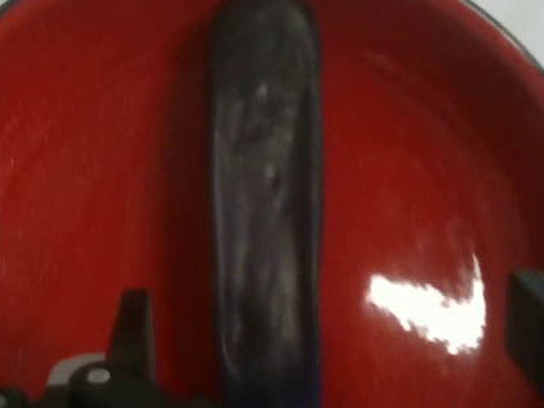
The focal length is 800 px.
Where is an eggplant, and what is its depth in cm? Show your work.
Pixel: (266, 210)
Endpoints: (212, 214), (320, 211)
Apparent span = √((320 − 212)² + (214 − 211)²) = 108 px
Real span ≈ 3.5 cm
Distance from the camera = focal length × real span ÷ apparent span = 800 × 3.5 ÷ 108 = 25.9 cm
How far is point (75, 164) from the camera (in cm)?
28.5
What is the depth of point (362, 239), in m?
0.283
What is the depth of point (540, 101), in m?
0.266
